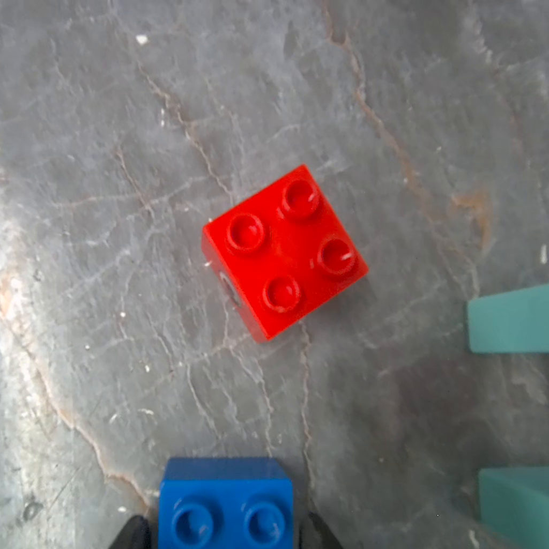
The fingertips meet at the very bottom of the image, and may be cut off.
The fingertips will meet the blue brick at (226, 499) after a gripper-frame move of 0.0 cm to the left, 1.6 cm up and 0.5 cm back.
